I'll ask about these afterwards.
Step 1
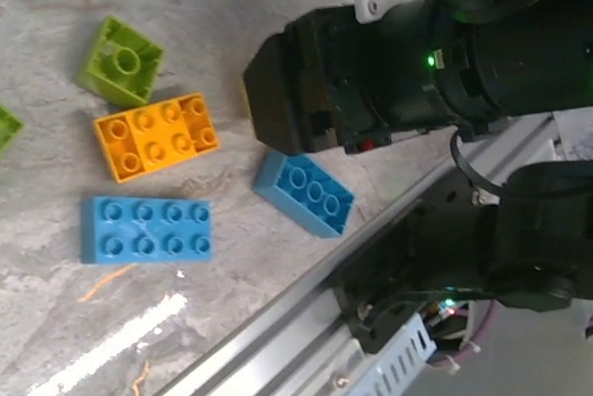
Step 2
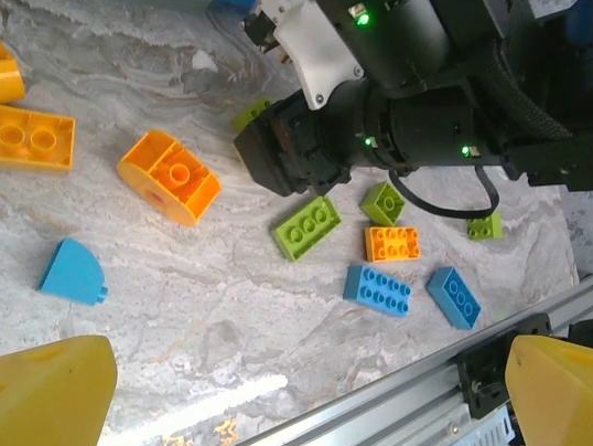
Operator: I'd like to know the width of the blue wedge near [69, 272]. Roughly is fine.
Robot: 0.03 meters
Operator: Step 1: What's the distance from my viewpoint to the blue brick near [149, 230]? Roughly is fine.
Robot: 0.26 meters
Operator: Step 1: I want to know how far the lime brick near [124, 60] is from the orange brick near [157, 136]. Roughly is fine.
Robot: 0.04 meters
